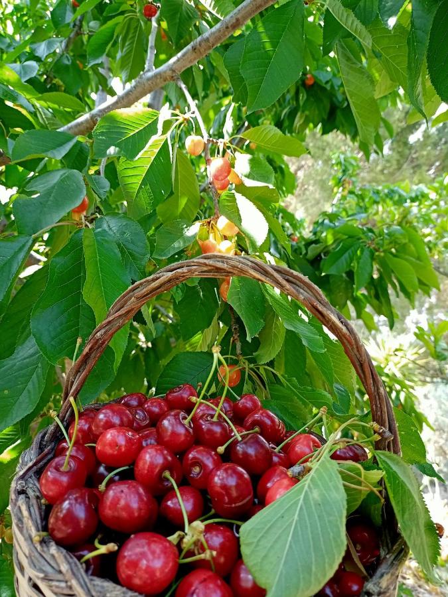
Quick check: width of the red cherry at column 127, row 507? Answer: 2.6 cm
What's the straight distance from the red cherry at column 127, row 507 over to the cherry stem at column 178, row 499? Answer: 2.3 cm
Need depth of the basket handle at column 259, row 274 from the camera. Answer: 32.7 cm
